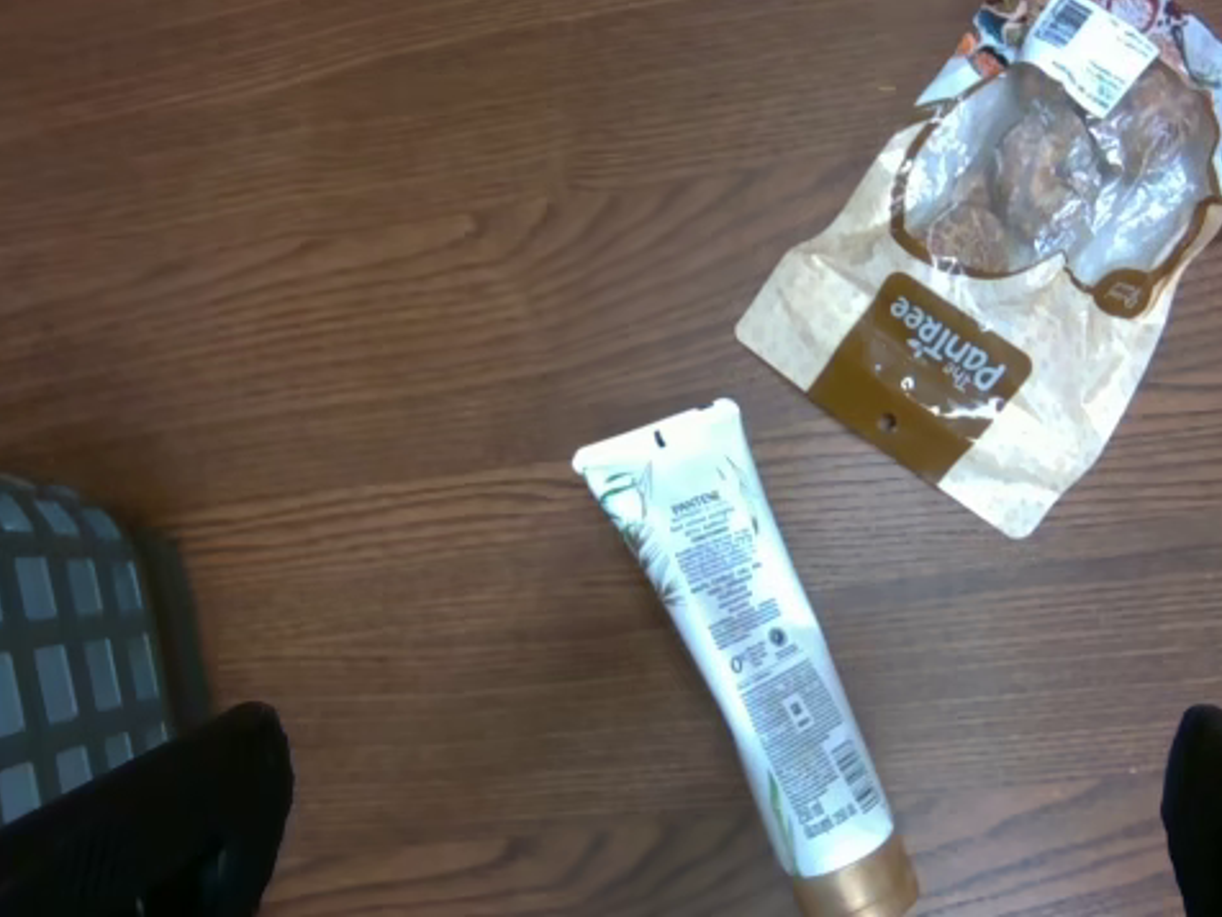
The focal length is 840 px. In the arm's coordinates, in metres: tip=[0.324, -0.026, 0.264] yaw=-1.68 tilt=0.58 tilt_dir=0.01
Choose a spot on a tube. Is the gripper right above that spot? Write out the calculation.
Tube: pixel (668, 471)
Going straight down, the gripper lands at: (761, 614)
Offset right in the picture ≈ -0.039 m
Offset up in the picture ≈ 0.058 m
Picture right, in the arm's axes = (cos(yaw), sin(yaw)) = (cos(-1.68), sin(-1.68)) = (-0.109, -0.994)
Picture up, in the arm's axes = (-sin(yaw), cos(yaw)) = (0.994, -0.109)
Move = offset right × picture right + offset up × picture up = -0.039 × (-0.109, -0.994) + 0.058 × (0.994, -0.109) = (0.062, 0.032) m
Goal = tip + move = (0.324, -0.026) + (0.062, 0.032) = (0.386, 0.006) m
Length of the move = √(0.062² + 0.032²) = 0.070 m
Lined up (within 0.02 m)? 0.070 ≥ 0.02, so no
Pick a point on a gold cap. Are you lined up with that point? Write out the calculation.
Gold cap: pixel (884, 877)
Going straight down, the gripper lands at: (761, 614)
Offset right in the picture ≈ 0.048 m
Offset up in the picture ≈ -0.097 m
Picture right, in the arm's axes = (cos(yaw), sin(yaw)) = (cos(-1.68), sin(-1.68)) = (-0.109, -0.994)
Picture up, in the arm's axes = (-sin(yaw), cos(yaw)) = (0.994, -0.109)
Move = offset right × picture right + offset up × picture up = 0.048 × (-0.109, -0.994) + (-0.097) × (0.994, -0.109) = (-0.102, -0.037) m
Goal = tip + move = (0.324, -0.026) + (-0.102, -0.037) = (0.222, -0.063) m
Length of the move = √((-0.102)² + (-0.037)²) = 0.109 m
Lined up (within 0.02 m)? 0.109 ≥ 0.02, so no
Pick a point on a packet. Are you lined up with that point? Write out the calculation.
Packet: pixel (958, 317)
Going straight down, the gripper lands at: (761, 614)
Offset right in the picture ≈ 0.084 m
Offset up in the picture ≈ 0.125 m
Picture right, in the arm's axes = (cos(yaw), sin(yaw)) = (cos(-1.68), sin(-1.68)) = (-0.109, -0.994)
Picture up, in the arm's axes = (-sin(yaw), cos(yaw)) = (0.994, -0.109)
Move = offset right × picture right + offset up × picture up = 0.084 × (-0.109, -0.994) + 0.125 × (0.994, -0.109) = (0.115, -0.097) m
Goal = tip + move = (0.324, -0.026) + (0.115, -0.097) = (0.439, -0.123) m
Length of the move = √(0.115² + (-0.097)²) = 0.150 m
Lined up (within 0.02 m)? 0.150 ≥ 0.02, so no
